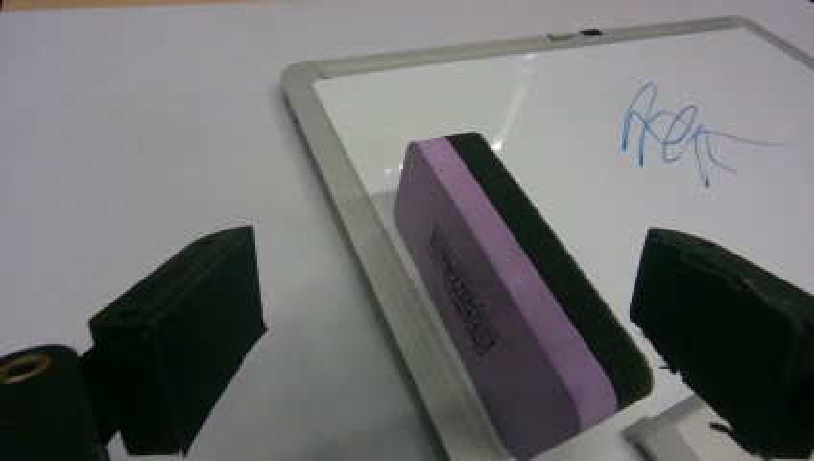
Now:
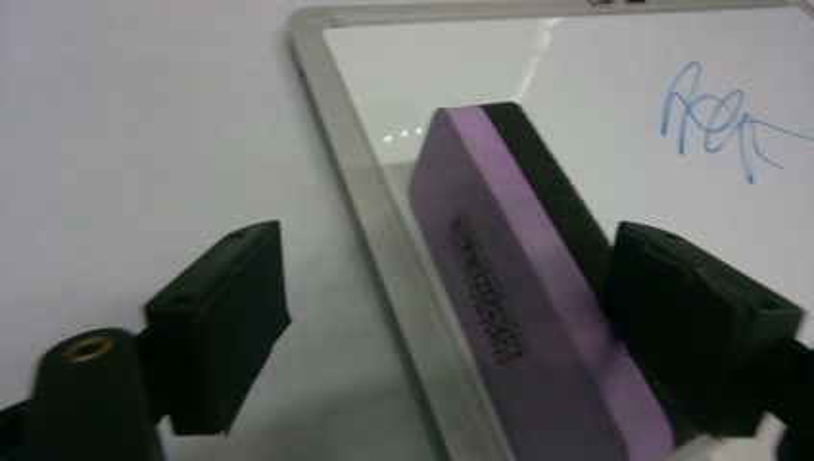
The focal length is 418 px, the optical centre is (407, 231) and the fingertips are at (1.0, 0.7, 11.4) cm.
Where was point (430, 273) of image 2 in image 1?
[417, 285]
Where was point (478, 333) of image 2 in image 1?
[461, 333]
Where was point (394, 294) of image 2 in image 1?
[387, 307]
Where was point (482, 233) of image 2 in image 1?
[453, 243]
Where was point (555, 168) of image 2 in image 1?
[512, 184]
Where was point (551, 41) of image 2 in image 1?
[520, 76]
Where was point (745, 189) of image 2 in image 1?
[702, 193]
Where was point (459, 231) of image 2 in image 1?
[437, 244]
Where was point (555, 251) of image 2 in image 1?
[513, 253]
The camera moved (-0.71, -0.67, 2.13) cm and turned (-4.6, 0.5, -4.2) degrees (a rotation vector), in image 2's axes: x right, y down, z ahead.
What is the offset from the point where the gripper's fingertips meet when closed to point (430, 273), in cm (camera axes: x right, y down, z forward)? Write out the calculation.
In image 1: (417, 285)
Lens distortion: small
Corrected for the turn = (417, 285) rotated by (4.6, -0.5, 4.2) degrees = (411, 252)
Disparity in y = 252 - 273 = -21 px
Pixels from centre = 252 - 231 = 21 px
Depth = (focal length · move down - pixels from centre · move ahead) / disparity = (418 · (-0.67) - 21 · 2.13) / (-21) = (-280.06 - 44.73) / (-21) = -324.79 / (-21) = 15.5 cm
Right of the camera = (x - centre x) · depth / focal length = (430 - 407) · 15.5 / 418 = 0.9 cm
Down from the camera = (y - centre y) · depth / focal length = (273 - 231) · 15.5 / 418 = 1.6 cm
From the fingertips = (right, down, depth) - fingertips = (0.9, 1.6, 15.5) - (1.0, 0.7, 11.4) = (-0.1, 0.9, 4.1) cm
Would the fingertips close on that exact spot? no
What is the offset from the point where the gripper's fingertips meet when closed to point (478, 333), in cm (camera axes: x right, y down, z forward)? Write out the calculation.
In image 1: (461, 333)
Lens distortion: small
Corrected for the turn = (461, 333) rotated by (4.6, -0.5, 4.2) degrees = (450, 301)
Disparity in y = 301 - 333 = -32 px
Pixels from centre = 301 - 231 = 70 px
Depth = (focal length · move down - pixels from centre · move ahead) / disparity = (418 · (-0.67) - 70 · 2.13) / (-32) = (-280.06 - 149.1) / (-32) = -429.16 / (-32) = 13.4 cm
Right of the camera = (x - centre x) · depth / focal length = (478 - 407) · 13.4 / 418 = 2.3 cm
Down from the camera = (y - centre y) · depth / focal length = (333 - 231) · 13.4 / 418 = 3.3 cm
From the fingertips = (right, down, depth) - fingertips = (2.3, 3.3, 13.4) - (1.0, 0.7, 11.4) = (1.3, 2.6, 2.0) cm
Would the fingertips close on that exact spot? no
